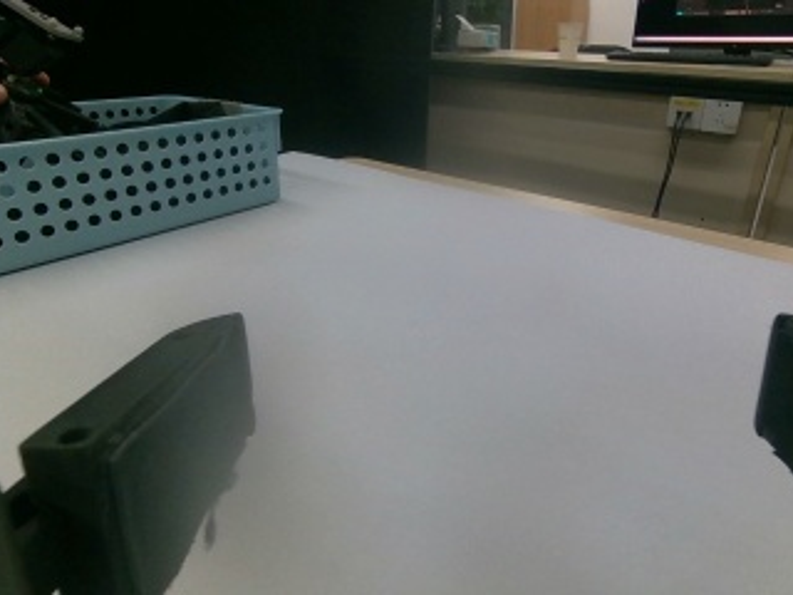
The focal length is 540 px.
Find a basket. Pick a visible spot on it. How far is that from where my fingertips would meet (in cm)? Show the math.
Where the fingertips would meet: at (497, 328), depth ~ 11.2 cm
Basket: at (90, 187), depth ~ 37.9 cm
Ahead = object depth - fingertip depth = 37.9 - 11.2 = 26.7 cm
Right of the fingertips ~ -26.7 cm
Down from the fingertips ~ -8.4 cm
Total distance = sqrt(ahead**2 + right**2 + down**2) = sqrt(26.7**2 + (-26.7)**2 + (-8.4)**2) = 38.7 cm
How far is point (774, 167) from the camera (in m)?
1.325
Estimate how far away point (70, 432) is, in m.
0.056
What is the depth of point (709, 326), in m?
0.312
